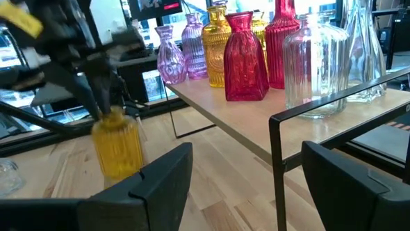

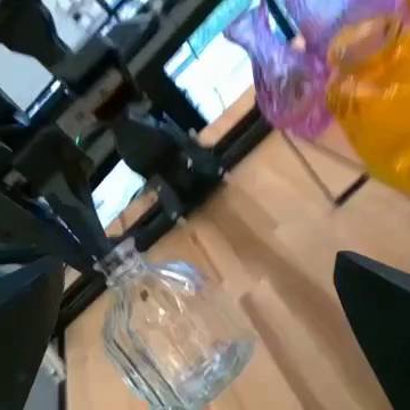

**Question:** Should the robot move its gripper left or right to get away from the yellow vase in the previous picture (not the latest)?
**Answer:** Right

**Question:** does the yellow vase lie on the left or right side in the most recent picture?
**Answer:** Right

